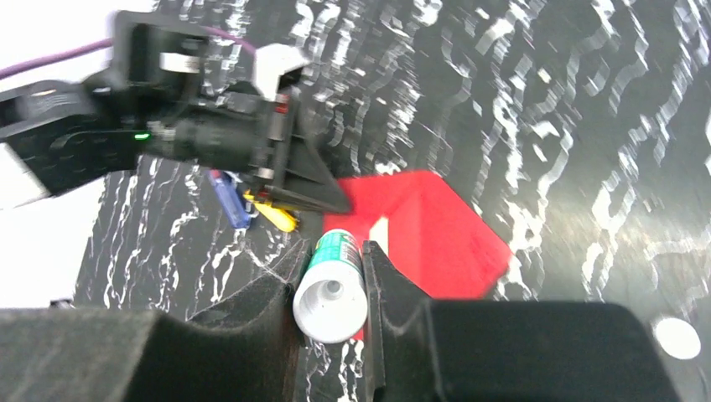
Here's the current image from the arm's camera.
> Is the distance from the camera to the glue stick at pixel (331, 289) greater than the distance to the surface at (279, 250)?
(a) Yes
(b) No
(b)
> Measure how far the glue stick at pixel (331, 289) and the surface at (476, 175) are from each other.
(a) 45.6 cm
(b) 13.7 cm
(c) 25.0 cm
(c)
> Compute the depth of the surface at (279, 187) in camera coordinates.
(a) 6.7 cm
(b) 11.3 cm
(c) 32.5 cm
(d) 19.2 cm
(c)
